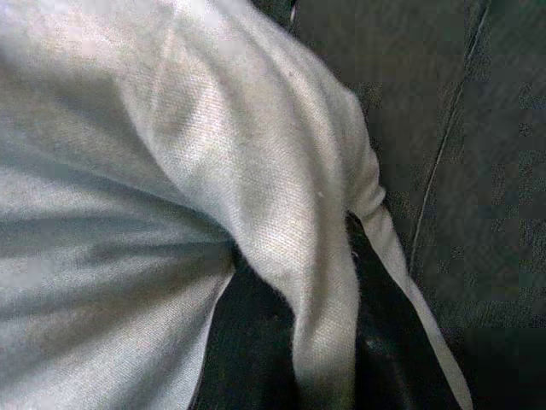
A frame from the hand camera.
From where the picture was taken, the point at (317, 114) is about 2.5 in away.
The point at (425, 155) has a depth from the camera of 5.2 in.
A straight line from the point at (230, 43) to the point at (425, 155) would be 3.7 in long.
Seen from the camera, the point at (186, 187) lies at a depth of 2.4 in.
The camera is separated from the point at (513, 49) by 4.1 in.
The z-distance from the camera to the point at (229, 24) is 2.6 in.
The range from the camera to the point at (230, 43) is 2.5 in.
